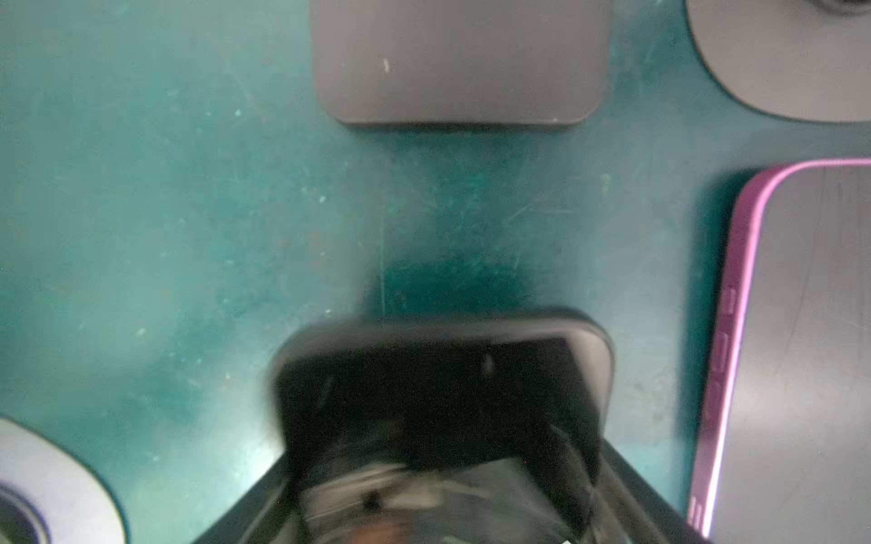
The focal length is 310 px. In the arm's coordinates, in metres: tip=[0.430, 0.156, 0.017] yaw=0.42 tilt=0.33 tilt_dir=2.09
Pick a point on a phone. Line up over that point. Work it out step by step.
Phone: pixel (781, 471)
Where the gripper would land: (438, 438)
Gap right in the picture ≈ 0.109 m
Gap up in the picture ≈ -0.008 m
Picture right, in the arm's axes = (cos(yaw), sin(yaw)) = (cos(0.42), sin(0.42)) = (0.913, 0.408)
Picture up, in the arm's axes = (-sin(yaw), cos(yaw)) = (-0.408, 0.913)
Move = gap right × picture right + gap up × picture up = 0.109 × (0.913, 0.408) + (-0.008) × (-0.408, 0.913) = (0.103, 0.037) m
New position = tip + move = (0.430, 0.156) + (0.103, 0.037) = (0.533, 0.193) m
Length of the move = √(0.103² + 0.037²) = 0.109 m
Lined up to begin with (within 0.02 m)? 0.109 ≥ 0.02, so no
